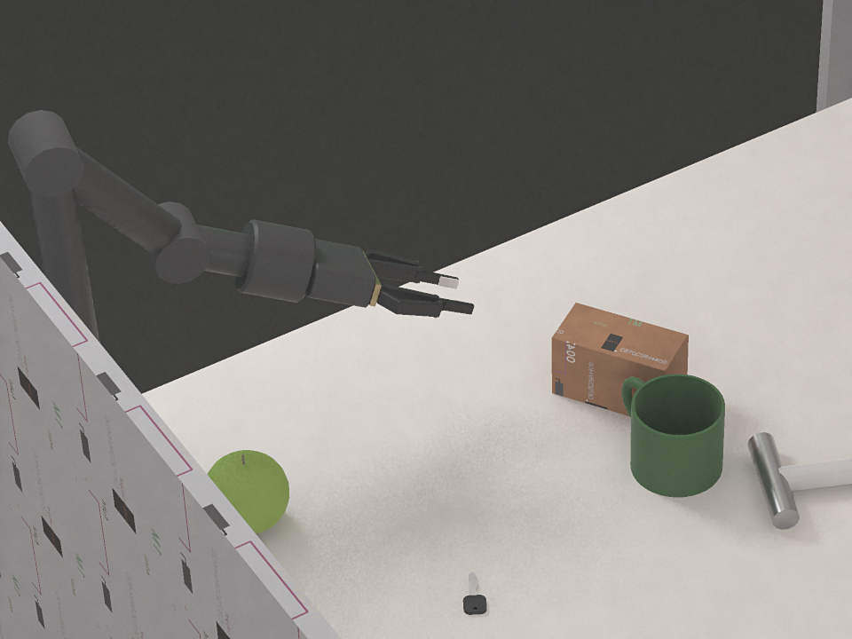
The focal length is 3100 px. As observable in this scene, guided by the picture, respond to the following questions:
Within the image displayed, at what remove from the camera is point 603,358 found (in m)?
3.08

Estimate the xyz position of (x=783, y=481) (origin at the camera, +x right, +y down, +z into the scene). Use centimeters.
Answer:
(34.6, 15.7, 299.8)

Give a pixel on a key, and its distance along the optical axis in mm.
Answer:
[474, 599], 2921 mm

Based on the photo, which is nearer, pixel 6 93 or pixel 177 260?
pixel 177 260

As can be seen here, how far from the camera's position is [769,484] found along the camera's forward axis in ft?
9.83

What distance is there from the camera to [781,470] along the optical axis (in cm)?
300.9

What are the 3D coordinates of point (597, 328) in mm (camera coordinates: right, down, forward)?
(172, 9, 3099)

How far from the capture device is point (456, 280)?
306.9 cm

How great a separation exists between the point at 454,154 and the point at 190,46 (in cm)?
54.0

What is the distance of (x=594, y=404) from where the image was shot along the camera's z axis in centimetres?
312.3

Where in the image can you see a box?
(611, 356)

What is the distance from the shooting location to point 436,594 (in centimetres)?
293.3

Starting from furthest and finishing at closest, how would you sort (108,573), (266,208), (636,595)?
(266,208)
(636,595)
(108,573)

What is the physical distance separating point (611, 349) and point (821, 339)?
9.92 inches

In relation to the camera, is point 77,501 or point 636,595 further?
point 636,595

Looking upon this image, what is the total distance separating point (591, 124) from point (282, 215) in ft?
1.75

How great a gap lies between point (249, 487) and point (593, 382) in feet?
1.25

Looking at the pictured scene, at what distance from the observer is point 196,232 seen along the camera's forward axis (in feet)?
9.63

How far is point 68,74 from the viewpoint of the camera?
16.828 ft
